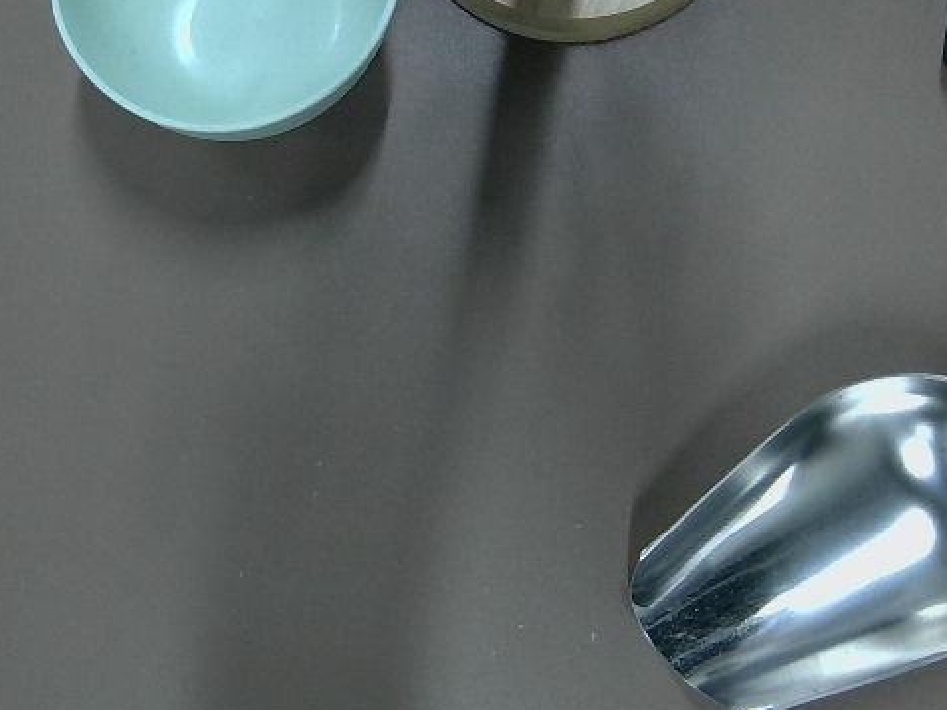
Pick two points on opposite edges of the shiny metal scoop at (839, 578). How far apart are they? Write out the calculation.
Actual size ≈ 9.5 cm
Endpoints: (791, 420), (870, 680)
Size in the image = √((870 − 791)² + (680 − 420)²) = 272 px
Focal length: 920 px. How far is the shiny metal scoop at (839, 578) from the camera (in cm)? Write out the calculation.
Distance = focal length × actual size / size in the image = 920 × 9.5 / 272 = 32.1 cm
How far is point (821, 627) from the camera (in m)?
0.33
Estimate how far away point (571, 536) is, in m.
0.36
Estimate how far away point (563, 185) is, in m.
0.38
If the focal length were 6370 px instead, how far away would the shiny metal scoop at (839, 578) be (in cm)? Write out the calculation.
Distance = focal length × actual size / size in the image = 6370 × 9.5 / 272 = 222.5 cm
